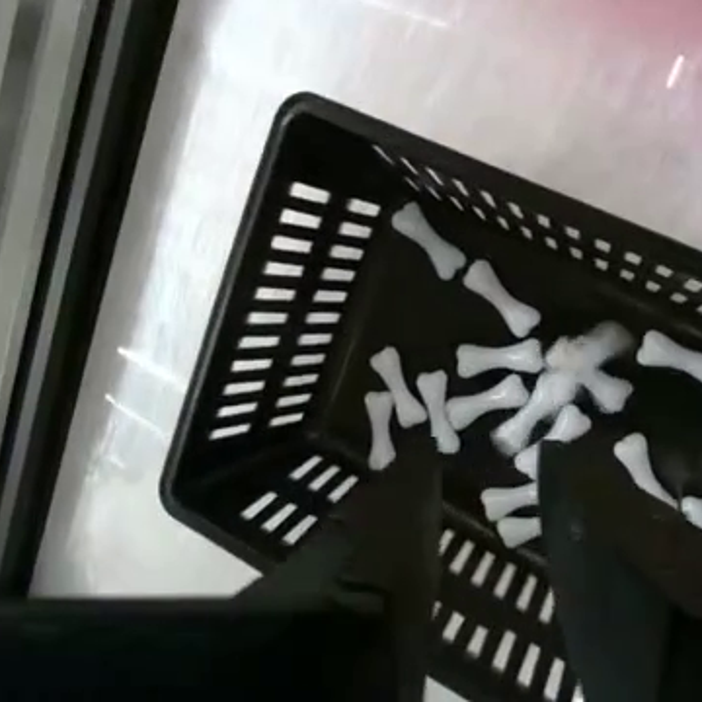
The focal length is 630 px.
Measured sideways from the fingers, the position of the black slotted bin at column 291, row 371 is 0.052m left.
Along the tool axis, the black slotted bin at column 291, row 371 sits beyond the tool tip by 0.075m.
